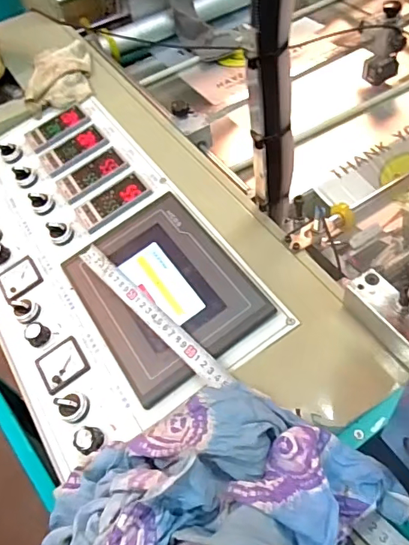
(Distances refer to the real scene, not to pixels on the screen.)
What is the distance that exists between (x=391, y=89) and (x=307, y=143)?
0.636ft

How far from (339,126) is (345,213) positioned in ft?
0.695

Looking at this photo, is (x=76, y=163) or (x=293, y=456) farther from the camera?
(x=76, y=163)

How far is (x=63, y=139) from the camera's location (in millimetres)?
706

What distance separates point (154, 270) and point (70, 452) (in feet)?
0.680

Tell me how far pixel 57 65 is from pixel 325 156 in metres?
0.442

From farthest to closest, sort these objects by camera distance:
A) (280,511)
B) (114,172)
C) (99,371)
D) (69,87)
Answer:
(69,87), (114,172), (99,371), (280,511)

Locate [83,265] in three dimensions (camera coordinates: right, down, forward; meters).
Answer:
(-0.140, -0.007, 0.568)

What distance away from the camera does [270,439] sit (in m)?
0.378

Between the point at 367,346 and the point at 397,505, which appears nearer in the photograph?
the point at 397,505

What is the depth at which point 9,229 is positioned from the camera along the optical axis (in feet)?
2.141

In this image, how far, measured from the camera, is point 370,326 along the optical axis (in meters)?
0.461

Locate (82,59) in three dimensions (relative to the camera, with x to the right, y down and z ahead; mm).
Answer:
(-199, -351, 808)

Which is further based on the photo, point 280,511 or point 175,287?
point 175,287

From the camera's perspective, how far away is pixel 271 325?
479mm

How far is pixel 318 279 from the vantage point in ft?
1.665

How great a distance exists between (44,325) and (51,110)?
0.368 meters

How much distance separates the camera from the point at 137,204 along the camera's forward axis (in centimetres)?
60.9

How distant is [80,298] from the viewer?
56.0 centimetres

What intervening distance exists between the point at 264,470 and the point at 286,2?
0.378m

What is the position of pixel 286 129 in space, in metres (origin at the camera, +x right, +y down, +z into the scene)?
(0.087, -0.149, 0.497)

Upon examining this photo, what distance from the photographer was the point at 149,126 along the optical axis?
2.278 feet

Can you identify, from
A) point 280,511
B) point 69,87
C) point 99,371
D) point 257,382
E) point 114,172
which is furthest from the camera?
point 69,87
